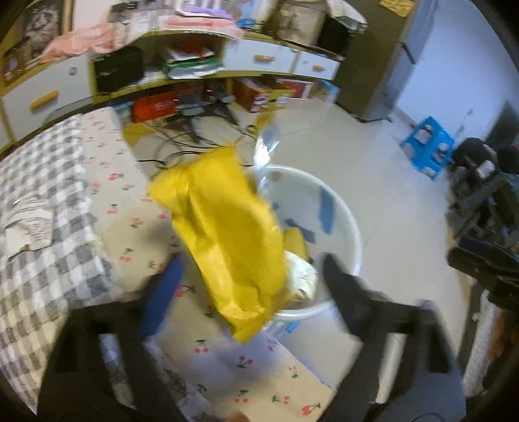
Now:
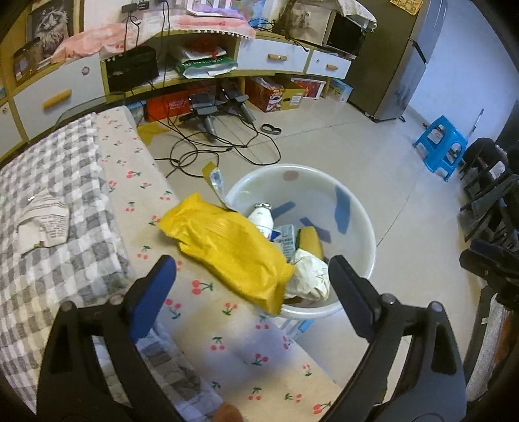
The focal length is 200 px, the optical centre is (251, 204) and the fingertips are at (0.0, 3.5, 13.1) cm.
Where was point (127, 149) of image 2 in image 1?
[111, 150]
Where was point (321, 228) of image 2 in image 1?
[306, 228]
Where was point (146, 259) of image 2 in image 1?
[128, 261]
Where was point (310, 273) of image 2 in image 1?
[294, 274]
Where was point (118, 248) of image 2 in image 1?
[100, 251]
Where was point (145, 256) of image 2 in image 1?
[127, 259]
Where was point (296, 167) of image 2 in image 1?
[281, 168]
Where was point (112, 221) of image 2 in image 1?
[94, 224]
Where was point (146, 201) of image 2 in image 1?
[129, 203]
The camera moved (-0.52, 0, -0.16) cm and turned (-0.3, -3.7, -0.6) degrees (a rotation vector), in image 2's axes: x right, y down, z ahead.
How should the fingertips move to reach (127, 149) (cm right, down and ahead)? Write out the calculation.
In image 1: (111, 150)
Lens distortion: too large to triangulate
Depth by eye ≈ 22.4 cm
Right of the camera ≈ -16.5 cm
Down from the camera ≈ -7.4 cm
Offset = (right, down, depth) − fingertips = (-16.5, -7.4, 22.4) − (0.0, 3.5, 13.1) = (-16.5, -10.9, 9.3) cm
Is that point where the fingertips would close? no
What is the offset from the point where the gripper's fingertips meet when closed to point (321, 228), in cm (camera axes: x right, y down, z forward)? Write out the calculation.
In image 1: (306, 228)
Lens distortion: small
Corrected for the turn = (306, 228) rotated by (0.3, 3.7, 0.6) degrees = (320, 228)
Disparity in x = 320 − 321 = -1 px, too small to triangulate
Depth by eye ≈ 30.9 cm
Right of the camera ≈ 11.4 cm
Down from the camera ≈ 3.9 cm
Offset = (right, down, depth) − fingertips = (11.4, 3.9, 30.9) − (0.0, 3.5, 13.1) = (11.4, 0.4, 17.8) cm
Is that point where the fingertips would close? no
